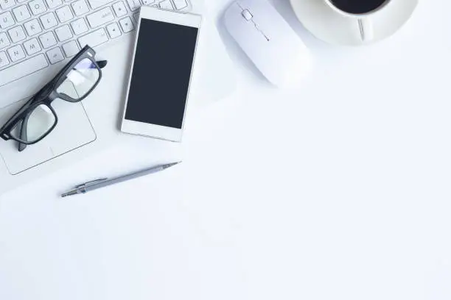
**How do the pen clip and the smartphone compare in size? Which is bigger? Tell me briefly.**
Looks like the smartphone.

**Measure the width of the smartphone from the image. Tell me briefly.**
It measures about 6.8cm.

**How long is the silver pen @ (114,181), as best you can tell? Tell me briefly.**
Maybe 14.5cm.

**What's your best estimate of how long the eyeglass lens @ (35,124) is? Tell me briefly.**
Somewhere around 5.2cm.

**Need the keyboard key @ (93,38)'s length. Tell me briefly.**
About 3.1cm.

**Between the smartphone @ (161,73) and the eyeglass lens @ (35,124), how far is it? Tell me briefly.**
Just about 15.5cm.

